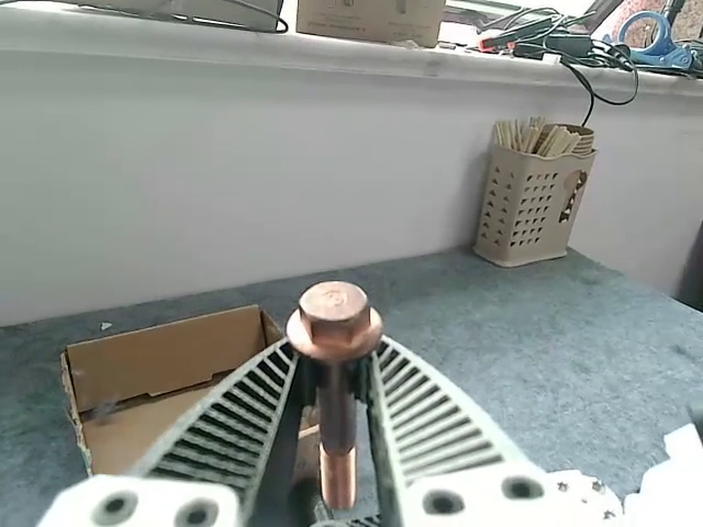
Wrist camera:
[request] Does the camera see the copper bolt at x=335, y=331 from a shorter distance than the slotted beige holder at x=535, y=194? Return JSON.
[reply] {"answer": true}
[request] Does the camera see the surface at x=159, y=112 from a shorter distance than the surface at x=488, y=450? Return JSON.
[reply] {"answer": false}
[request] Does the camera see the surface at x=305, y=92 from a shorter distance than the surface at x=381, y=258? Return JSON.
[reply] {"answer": true}
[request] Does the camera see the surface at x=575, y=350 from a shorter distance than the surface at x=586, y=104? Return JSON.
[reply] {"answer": true}
